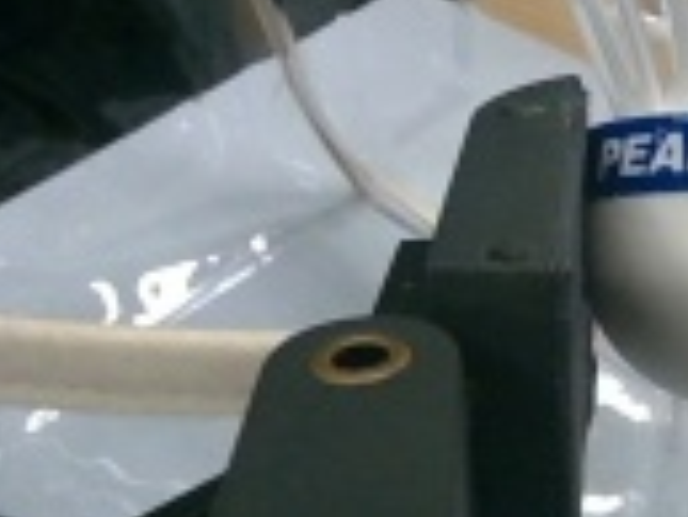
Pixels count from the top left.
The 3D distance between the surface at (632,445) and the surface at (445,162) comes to sixteen centimetres.
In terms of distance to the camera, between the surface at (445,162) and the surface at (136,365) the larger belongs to the surface at (445,162).
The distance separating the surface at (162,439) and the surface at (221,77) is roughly thirteen centimetres.
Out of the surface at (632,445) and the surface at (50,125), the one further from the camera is the surface at (50,125).
